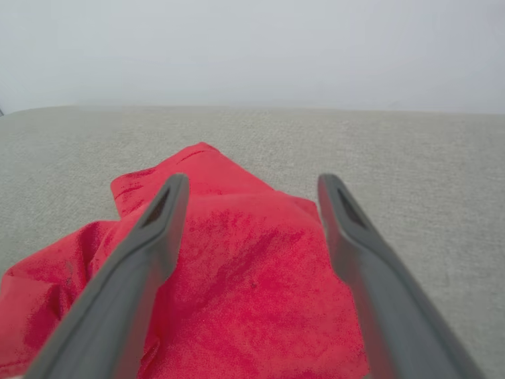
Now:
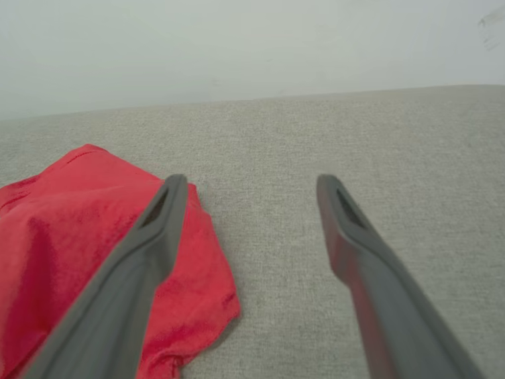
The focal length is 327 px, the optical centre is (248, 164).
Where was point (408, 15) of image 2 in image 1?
out of view
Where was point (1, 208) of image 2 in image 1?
[118, 196]
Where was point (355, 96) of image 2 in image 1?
[499, 121]
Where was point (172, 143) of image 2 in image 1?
[284, 151]
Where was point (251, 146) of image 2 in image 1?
[375, 165]
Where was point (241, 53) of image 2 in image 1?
[354, 59]
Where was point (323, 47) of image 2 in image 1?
[451, 59]
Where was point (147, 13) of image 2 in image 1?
[262, 12]
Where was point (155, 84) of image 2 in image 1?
[258, 84]
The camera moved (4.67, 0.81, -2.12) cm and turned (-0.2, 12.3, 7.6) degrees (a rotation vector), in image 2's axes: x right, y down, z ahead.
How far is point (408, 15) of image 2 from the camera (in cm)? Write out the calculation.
In image 1: out of view, so can't triangulate
Estimated depth ≈ 53.2 cm
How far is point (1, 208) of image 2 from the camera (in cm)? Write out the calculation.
In image 1: (118, 196)
Lens distortion: too large to triangulate
Estimated depth ≈ 28.9 cm
